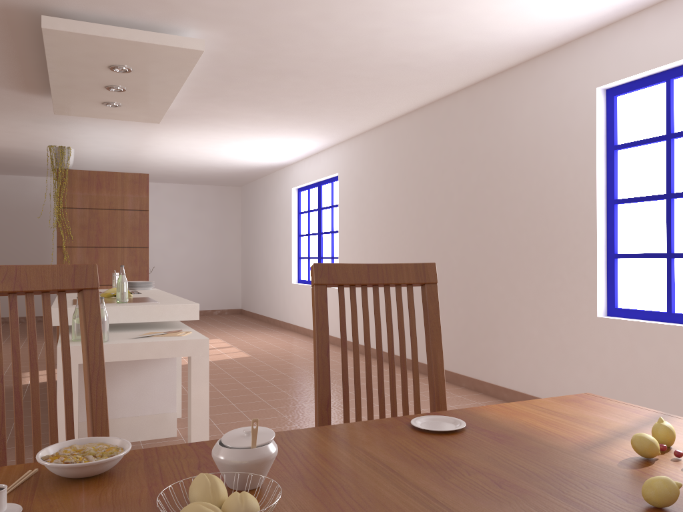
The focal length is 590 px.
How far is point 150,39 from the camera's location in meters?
3.52

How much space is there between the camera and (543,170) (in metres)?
4.11

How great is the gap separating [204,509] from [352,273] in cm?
87

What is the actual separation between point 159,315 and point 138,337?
332mm

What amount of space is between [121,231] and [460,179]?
3.61 metres

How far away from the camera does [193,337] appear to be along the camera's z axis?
10.5ft

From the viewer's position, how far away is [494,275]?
15.1 feet

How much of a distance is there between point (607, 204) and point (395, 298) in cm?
267

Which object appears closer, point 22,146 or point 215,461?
point 215,461

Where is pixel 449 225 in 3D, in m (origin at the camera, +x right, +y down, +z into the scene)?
(0.94, -0.26, 5.15)

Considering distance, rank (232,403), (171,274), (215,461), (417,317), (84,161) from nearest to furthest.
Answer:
(215,461), (232,403), (417,317), (84,161), (171,274)

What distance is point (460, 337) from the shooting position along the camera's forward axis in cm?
500

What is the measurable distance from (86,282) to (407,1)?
2.64m

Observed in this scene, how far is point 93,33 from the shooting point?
11.1 feet

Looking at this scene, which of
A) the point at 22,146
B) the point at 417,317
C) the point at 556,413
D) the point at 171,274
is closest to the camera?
the point at 556,413

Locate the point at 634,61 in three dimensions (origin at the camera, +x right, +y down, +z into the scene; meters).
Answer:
(1.71, -1.13, 3.44)

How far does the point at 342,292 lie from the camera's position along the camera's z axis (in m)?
1.50

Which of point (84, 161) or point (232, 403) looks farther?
point (84, 161)

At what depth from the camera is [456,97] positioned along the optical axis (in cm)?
506

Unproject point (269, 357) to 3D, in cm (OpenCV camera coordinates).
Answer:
(-79, 111, 644)

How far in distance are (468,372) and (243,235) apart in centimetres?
736

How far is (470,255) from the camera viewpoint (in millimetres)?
4873

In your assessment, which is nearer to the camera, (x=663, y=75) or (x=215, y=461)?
(x=215, y=461)
